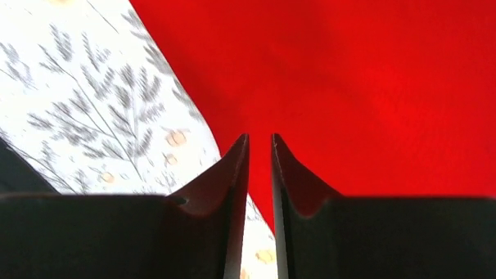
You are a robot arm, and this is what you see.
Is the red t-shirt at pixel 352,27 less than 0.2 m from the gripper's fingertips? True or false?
true

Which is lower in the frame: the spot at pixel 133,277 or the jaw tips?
the spot at pixel 133,277

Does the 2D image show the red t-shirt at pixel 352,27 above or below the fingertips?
above

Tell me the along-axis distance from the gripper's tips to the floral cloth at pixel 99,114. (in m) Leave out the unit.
0.050

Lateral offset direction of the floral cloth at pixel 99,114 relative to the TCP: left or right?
left

